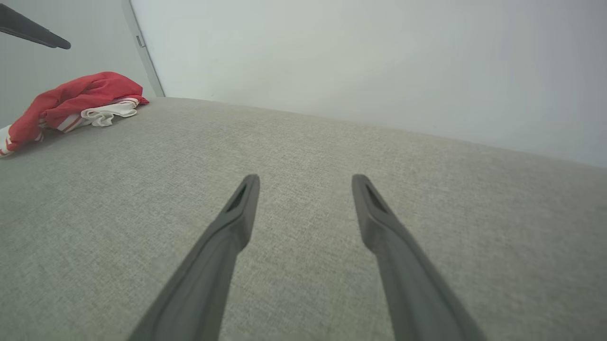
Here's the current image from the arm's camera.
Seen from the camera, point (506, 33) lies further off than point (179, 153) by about 82 mm.
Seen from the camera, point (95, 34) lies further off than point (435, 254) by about 516 mm.
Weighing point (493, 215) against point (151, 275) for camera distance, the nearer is point (151, 275).
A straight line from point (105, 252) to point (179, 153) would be 129 mm long.
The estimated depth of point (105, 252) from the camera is 151 mm.
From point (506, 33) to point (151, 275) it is 529 mm.
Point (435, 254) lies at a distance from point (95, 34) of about 972 mm.
